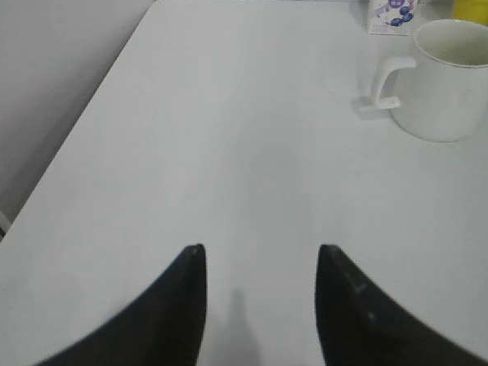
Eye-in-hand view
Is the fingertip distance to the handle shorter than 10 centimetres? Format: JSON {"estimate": false}
